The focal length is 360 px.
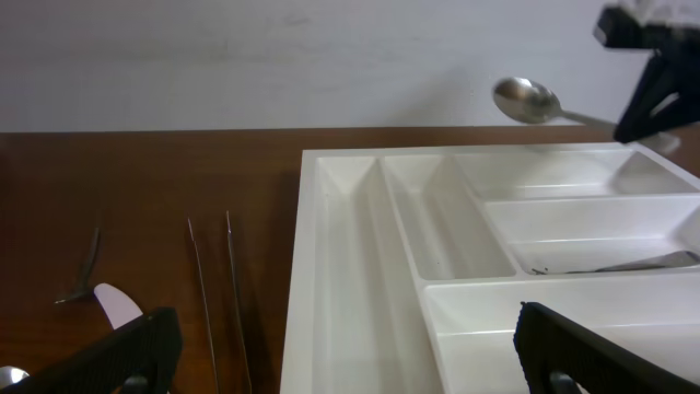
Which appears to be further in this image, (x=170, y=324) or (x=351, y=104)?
(x=351, y=104)

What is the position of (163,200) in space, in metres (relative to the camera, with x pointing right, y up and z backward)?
(-0.227, -0.003, -0.426)

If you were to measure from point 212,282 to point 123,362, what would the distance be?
0.865 feet

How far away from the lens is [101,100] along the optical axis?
578mm

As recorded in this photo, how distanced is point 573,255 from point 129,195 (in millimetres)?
506

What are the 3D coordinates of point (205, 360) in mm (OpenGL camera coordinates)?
(-107, -119, -259)

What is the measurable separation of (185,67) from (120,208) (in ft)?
0.86

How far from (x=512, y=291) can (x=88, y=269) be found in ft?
1.23

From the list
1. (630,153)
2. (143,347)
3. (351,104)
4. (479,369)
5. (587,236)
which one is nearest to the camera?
(143,347)

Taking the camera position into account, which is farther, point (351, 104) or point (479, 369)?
point (351, 104)

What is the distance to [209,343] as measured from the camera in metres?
0.27

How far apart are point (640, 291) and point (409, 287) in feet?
0.57

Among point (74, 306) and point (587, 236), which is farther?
point (587, 236)

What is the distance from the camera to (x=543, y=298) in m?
0.26

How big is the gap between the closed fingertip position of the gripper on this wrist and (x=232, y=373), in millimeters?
199

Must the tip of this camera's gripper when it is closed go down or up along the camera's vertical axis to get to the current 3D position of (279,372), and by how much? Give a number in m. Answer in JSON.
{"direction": "down", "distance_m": 0.091}

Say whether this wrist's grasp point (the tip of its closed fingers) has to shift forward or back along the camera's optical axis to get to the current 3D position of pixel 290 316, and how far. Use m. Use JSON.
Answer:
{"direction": "forward", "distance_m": 0.139}

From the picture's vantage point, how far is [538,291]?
0.26 metres

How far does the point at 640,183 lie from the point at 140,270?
0.55 metres

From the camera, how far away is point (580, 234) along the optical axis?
36.5 cm

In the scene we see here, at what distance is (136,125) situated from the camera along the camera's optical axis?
603mm

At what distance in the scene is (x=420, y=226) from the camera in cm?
38.2

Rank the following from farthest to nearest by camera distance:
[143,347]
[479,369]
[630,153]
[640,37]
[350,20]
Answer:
[350,20], [630,153], [640,37], [479,369], [143,347]

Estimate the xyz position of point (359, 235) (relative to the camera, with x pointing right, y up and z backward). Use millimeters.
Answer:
(8, -40, -377)

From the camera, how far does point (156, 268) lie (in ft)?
1.09

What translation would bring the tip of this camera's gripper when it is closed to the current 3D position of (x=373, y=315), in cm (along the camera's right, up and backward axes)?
(1.9, -6.4, -19.8)

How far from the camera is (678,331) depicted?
0.28 meters
